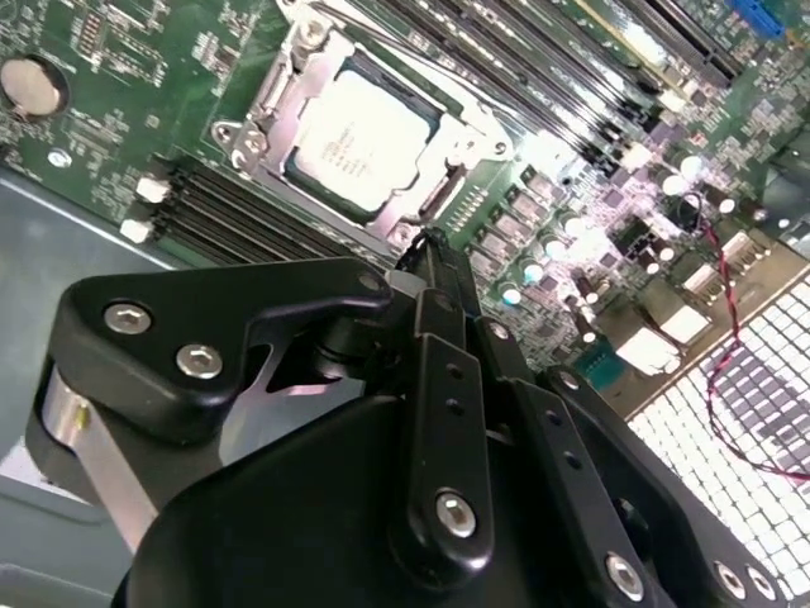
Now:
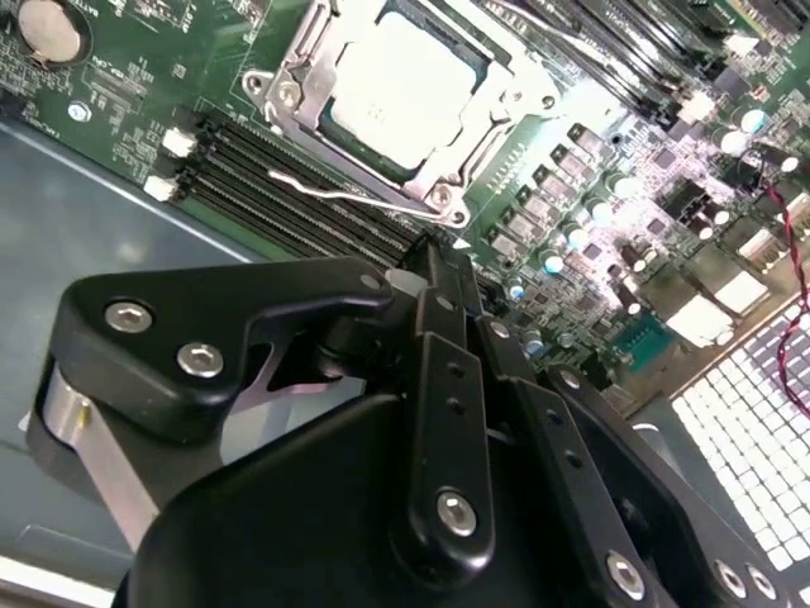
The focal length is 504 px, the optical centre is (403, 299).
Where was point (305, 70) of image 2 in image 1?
[270, 121]
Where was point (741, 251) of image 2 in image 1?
[686, 284]
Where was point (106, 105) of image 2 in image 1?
[85, 152]
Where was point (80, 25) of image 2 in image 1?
[59, 82]
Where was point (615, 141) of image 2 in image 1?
[566, 183]
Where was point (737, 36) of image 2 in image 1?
[667, 94]
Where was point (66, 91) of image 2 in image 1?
[47, 140]
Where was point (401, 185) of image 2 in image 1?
[364, 225]
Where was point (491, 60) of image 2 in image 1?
[443, 112]
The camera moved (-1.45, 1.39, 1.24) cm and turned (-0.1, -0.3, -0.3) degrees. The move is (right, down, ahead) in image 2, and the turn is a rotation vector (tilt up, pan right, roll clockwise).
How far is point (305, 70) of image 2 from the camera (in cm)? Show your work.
Match in image 1: (270, 121)
Lens distortion: small
Corrected for the turn = (270, 121) rotated by (0.1, 0.3, 0.3) degrees = (274, 120)
Disparity in y = 120 − 70 = 50 px
Pixels from centre = 120 − 299 = -179 px
Depth = (focal length × move down − pixels from centre × move ahead) / disparity = (504 × 1.39 − (-179) × 1.24) / 50 = (700.56 − (-221.96)) / 50 = 922.52 / 50 = 18.5 cm
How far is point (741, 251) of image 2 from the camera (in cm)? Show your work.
Match in image 1: (686, 284)
Lens distortion: small
Corrected for the turn = (686, 284) rotated by (0.1, 0.3, 0.3) degrees = (690, 285)
Disparity in x = 690 − 741 = -51 px
Pixels from centre = 690 − 403 = 287 px
Depth = (focal length × move right − pixels from centre × move ahead) / disparity = (504 × (-1.45) − 287 × 1.24) / (-51) = (-730.8 − 355.88) / (-51) = -1086.68 / (-51) = 21.3 cm
